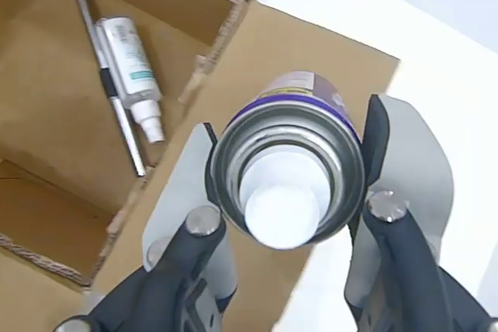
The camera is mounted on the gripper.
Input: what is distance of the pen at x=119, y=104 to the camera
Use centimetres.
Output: about 39.5 cm
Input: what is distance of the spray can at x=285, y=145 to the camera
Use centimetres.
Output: about 9.6 cm
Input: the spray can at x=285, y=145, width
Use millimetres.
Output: about 42 mm
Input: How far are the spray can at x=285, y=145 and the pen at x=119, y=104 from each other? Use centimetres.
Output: about 35.6 cm
